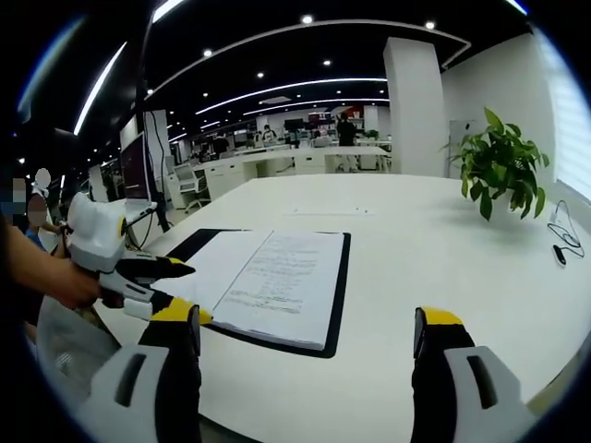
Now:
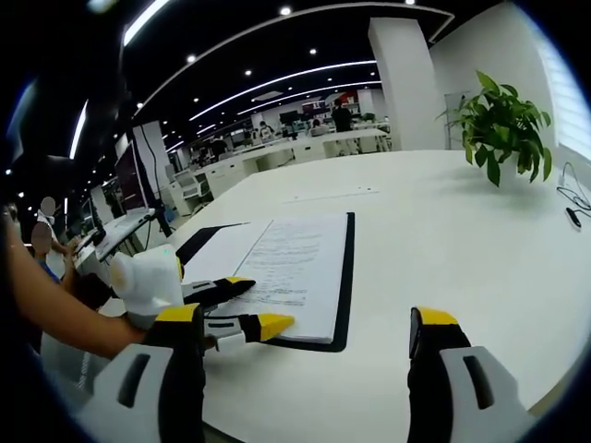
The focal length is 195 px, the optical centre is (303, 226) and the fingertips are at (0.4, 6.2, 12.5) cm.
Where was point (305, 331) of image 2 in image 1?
[299, 337]
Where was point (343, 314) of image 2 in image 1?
[335, 325]
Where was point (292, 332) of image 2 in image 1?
[287, 337]
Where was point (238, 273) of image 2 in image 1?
[239, 278]
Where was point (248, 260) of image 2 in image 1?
[249, 267]
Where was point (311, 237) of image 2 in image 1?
[309, 252]
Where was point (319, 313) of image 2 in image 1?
[313, 322]
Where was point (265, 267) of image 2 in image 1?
[264, 274]
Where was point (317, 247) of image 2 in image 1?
[314, 262]
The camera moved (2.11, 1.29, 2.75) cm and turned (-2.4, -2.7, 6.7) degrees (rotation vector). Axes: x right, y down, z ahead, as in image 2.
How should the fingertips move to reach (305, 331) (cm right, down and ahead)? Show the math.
In image 1: (299, 337)
Lens distortion: too large to triangulate
Estimated depth ~ 20.0 cm
Right of the camera ~ 0.2 cm
Down from the camera ~ 12.1 cm
From the fingertips = (right, down, depth) - fingertips = (0.2, 12.1, 20.0) - (0.4, 6.2, 12.5) = (-0.2, 5.9, 7.5) cm
Between the fingers? no
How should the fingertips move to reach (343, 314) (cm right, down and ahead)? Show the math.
In image 1: (335, 325)
Lens distortion: small
With the camera's turn undone = (335, 325) rotated by (2.4, 2.7, -6.7) degrees = (355, 311)
Disparity in x = 355 - 343 = 12 px
Pixels from centre = 355 - 303 = 52 px
Depth = (focal length * move right - pixels from centre * move ahead) / disparity = (195 * 2.11 - 52 * 2.75) / 12 = (411.45 - 143) / 12 = 268.45 / 12 = 22.4 cm
Right of the camera ~ 5.1 cm
Down from the camera ~ 11.0 cm
From the fingertips = (right, down, depth) - fingertips = (5.1, 11.0, 22.4) - (0.4, 6.2, 12.5) = (4.7, 4.8, 9.9) cm
Between the fingers? no
